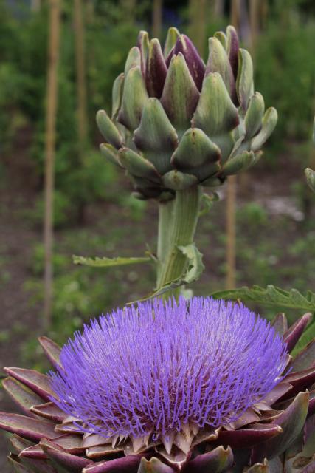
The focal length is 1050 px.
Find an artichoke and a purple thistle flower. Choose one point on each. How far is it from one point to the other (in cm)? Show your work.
Artichoke: at (185, 114), depth ≈ 60.5 cm
Purple thistle flower: at (168, 368), depth ≈ 54.8 cm
Offset in the image plane ≈ 13.9 cm
Depth offset = 60.5 - 54.8 = 5.7 cm
Straight-line distance = √(offset in the image plane² + depth offset²) = √(13.9² + 5.7²) = 15.0 cm
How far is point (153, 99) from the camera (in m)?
0.60
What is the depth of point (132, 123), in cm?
61.9
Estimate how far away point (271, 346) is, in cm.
54.8
